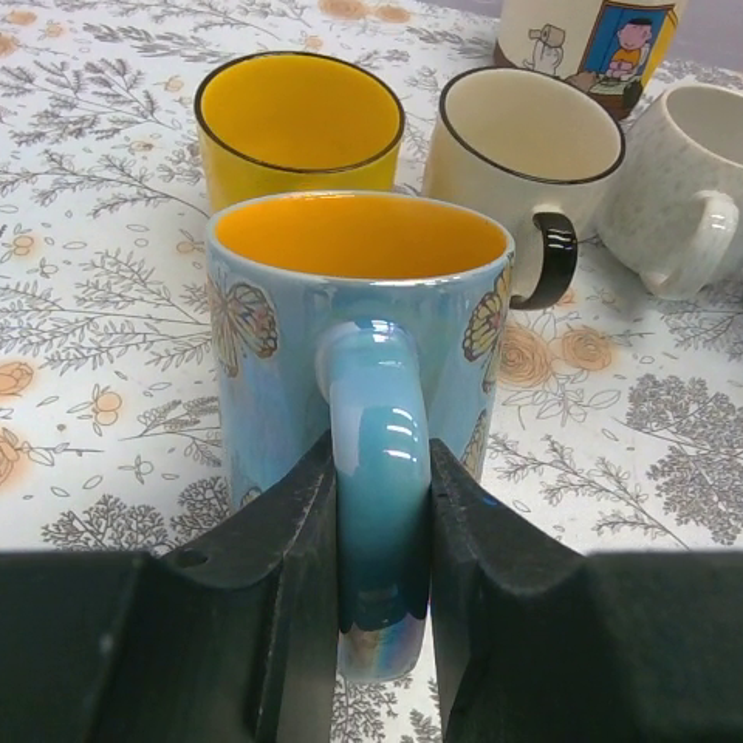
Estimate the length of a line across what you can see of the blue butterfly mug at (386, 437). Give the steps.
Physical span ≈ 7.1 cm
Endpoints: (223, 437), (485, 437)
Apparent span = 485 − 223 = 262 px
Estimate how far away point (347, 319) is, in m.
0.133
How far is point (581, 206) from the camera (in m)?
0.266
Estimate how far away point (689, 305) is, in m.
0.349
